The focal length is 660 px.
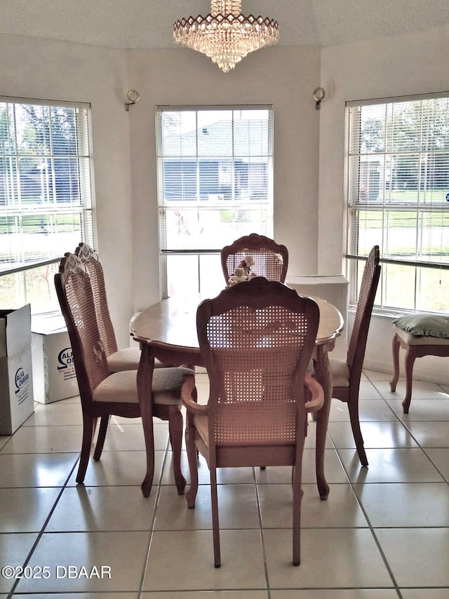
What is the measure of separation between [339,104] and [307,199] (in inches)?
29.4

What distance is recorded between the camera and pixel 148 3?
479cm

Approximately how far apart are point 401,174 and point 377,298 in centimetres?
96

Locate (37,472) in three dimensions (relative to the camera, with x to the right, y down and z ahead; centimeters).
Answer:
(-97, 90, 340)

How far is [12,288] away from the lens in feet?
15.0

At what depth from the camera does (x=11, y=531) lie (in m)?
2.83

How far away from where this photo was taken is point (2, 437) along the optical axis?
3.89 metres

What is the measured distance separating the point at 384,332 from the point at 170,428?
246 cm

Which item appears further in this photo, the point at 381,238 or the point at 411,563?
the point at 381,238

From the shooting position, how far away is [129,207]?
5.18 meters

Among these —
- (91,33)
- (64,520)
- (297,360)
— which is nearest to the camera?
(297,360)

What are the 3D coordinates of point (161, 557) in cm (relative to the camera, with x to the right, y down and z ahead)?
(-25, 103, 263)

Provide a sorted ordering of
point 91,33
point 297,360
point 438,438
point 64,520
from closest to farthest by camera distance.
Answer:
point 297,360, point 64,520, point 438,438, point 91,33

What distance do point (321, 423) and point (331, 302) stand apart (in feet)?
5.84

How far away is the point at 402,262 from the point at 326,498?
2338 mm

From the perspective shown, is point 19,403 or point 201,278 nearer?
point 19,403

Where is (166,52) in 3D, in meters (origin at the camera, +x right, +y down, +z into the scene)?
(-0.44, -1.87, 4.97)

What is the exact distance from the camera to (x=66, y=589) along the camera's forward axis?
7.97 ft

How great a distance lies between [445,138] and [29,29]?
2960 millimetres

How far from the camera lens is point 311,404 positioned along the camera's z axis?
2.63 metres

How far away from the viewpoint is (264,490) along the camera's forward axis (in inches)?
125

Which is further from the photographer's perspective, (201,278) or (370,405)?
(201,278)

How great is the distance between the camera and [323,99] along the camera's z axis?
502 centimetres
